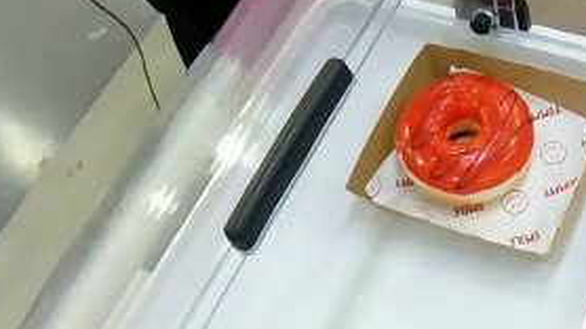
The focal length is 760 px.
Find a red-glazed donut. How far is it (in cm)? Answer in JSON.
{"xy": [466, 131], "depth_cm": 52.6}
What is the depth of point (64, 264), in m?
0.352
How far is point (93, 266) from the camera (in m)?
0.340
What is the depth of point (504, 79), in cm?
52.9
